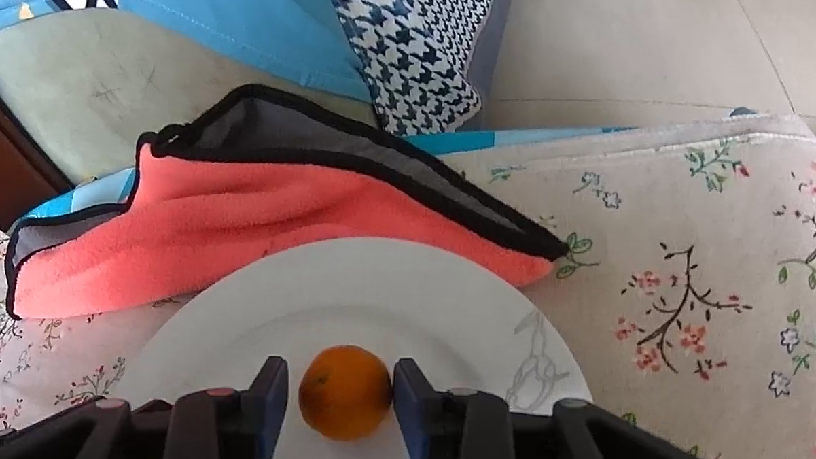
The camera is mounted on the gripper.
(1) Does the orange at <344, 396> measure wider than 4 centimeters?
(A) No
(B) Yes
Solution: (A) No
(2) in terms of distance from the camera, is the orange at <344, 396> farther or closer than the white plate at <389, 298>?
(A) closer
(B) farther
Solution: (A) closer
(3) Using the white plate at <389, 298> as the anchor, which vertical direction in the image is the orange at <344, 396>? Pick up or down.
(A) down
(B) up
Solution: (A) down
